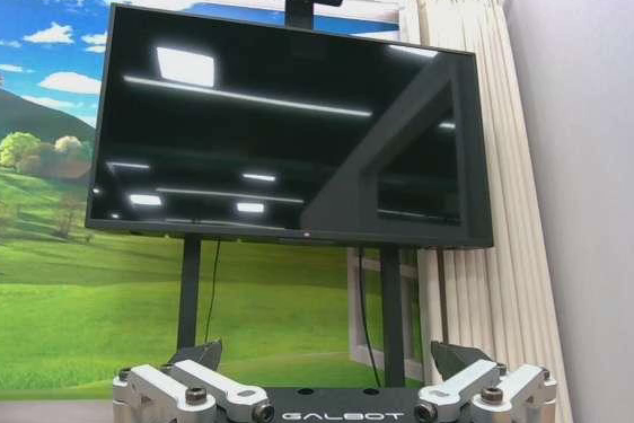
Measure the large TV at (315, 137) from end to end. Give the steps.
True span ~ 94.4 cm
Endpoints: (98, 115), (484, 155)
Span in the image = sqrt((484 - 98)**2 + (155 - 115)**2) = 388 px
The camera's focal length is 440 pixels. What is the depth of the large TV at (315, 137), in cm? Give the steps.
Distance from the camera = focal length * true span / span in the image = 440 * 94.4 / 388 = 107.1 cm
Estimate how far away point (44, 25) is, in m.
1.302
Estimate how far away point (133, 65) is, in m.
1.017
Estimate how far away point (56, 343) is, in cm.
110.5
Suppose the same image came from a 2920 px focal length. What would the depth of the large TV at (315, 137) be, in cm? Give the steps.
Distance from the camera = focal length * true span / span in the image = 2920 * 94.4 / 388 = 710.4 cm
